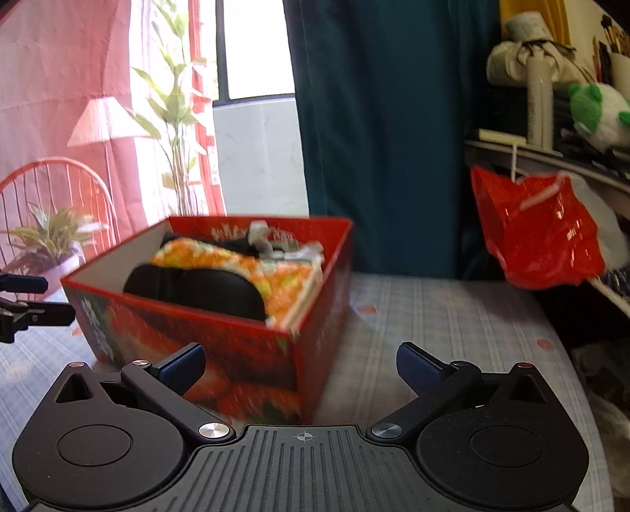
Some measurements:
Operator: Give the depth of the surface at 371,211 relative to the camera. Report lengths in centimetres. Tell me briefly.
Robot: Roughly 50 centimeters from the viewpoint.
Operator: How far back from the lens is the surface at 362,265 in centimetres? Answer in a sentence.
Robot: I'd say 55 centimeters.
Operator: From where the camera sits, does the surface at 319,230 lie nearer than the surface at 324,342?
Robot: no
